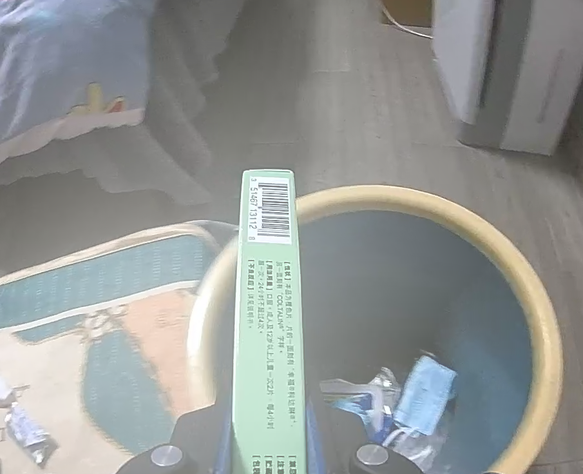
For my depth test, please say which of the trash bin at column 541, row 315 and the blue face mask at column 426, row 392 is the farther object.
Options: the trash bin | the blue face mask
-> the blue face mask
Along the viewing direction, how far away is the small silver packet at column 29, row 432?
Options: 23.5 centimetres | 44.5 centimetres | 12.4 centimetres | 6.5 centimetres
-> 23.5 centimetres
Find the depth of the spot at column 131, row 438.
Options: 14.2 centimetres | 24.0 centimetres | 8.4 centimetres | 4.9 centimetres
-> 24.0 centimetres
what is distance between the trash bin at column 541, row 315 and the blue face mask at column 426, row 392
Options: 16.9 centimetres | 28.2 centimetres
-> 16.9 centimetres
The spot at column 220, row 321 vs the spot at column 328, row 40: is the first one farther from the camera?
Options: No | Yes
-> No
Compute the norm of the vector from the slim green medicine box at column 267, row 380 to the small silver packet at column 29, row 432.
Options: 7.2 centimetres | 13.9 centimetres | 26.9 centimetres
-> 26.9 centimetres
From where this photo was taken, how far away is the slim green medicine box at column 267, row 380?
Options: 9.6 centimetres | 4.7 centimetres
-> 9.6 centimetres
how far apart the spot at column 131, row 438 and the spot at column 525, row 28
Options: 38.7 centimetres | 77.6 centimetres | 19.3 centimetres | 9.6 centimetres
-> 77.6 centimetres
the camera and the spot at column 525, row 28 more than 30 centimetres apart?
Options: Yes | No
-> Yes
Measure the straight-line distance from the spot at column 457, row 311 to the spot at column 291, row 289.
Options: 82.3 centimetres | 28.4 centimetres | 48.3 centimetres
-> 28.4 centimetres
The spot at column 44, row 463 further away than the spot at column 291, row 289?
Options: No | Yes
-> Yes
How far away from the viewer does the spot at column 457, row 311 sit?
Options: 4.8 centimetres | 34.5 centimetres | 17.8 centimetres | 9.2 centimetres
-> 34.5 centimetres
